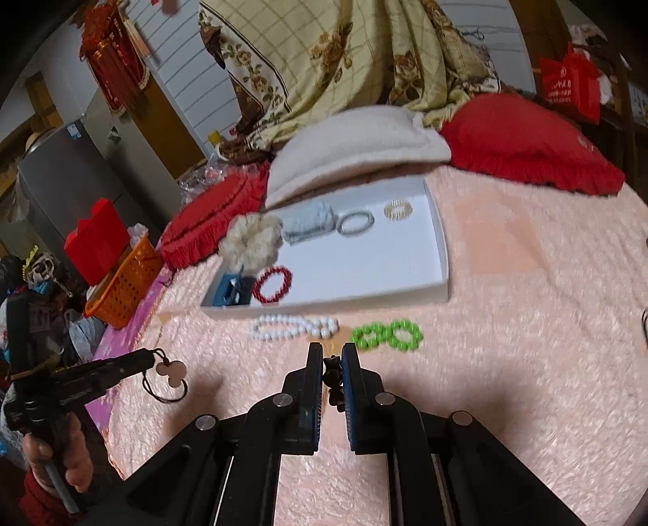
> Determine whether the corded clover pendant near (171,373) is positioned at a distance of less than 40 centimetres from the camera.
Yes.
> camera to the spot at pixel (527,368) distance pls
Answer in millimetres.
~150 millimetres.
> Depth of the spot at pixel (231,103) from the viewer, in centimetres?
~93.6 centimetres.
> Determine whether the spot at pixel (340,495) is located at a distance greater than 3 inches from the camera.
Yes.
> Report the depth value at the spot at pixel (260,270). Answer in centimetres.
~38.2 centimetres.
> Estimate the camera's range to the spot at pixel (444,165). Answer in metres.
~0.364 metres.
